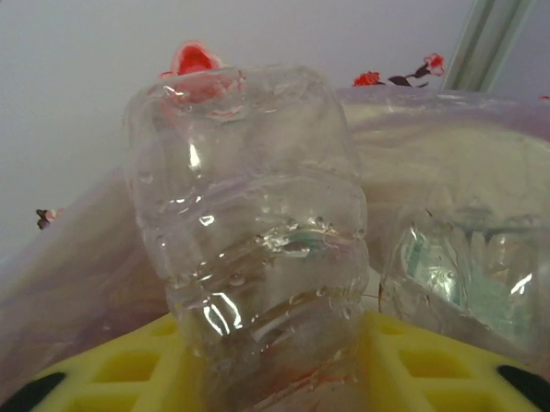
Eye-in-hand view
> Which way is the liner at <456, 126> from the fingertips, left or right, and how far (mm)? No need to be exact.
94 right
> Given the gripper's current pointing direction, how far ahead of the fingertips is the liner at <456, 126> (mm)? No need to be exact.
116
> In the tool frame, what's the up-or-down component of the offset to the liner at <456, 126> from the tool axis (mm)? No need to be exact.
24 up
